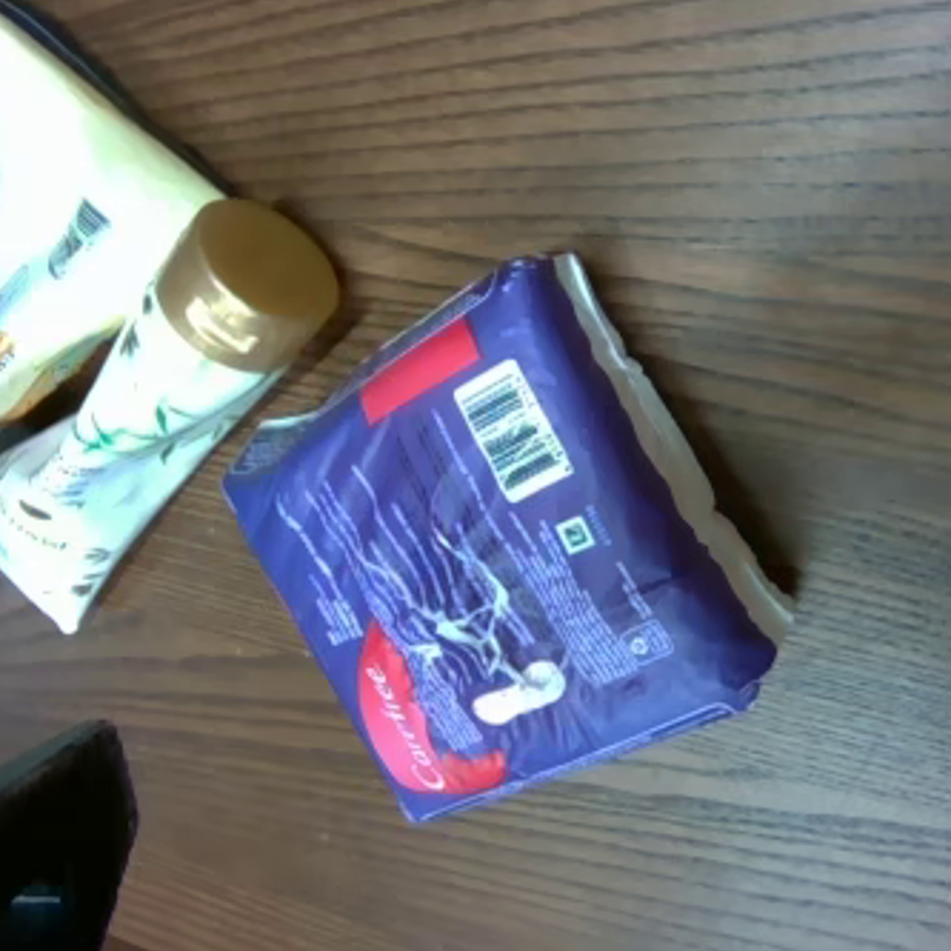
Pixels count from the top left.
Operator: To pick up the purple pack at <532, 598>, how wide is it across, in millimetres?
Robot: 125 millimetres wide.
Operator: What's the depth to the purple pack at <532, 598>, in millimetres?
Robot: The camera is 241 millimetres from the purple pack at <532, 598>.
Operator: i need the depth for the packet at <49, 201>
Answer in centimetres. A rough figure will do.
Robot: Depth: 30 centimetres.
